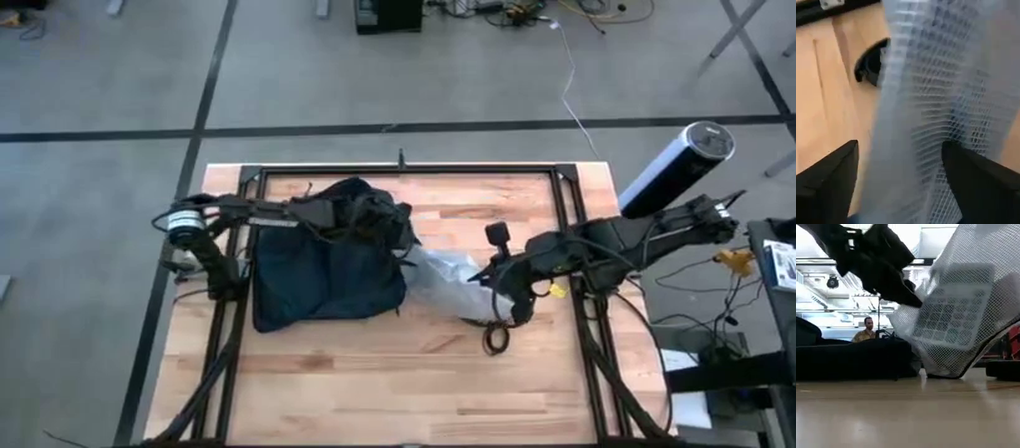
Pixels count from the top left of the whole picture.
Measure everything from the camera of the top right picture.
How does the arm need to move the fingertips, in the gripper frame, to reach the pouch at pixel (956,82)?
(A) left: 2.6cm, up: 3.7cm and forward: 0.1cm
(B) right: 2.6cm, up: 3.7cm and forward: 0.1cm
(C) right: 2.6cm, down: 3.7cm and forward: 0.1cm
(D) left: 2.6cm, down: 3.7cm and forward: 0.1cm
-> (B)
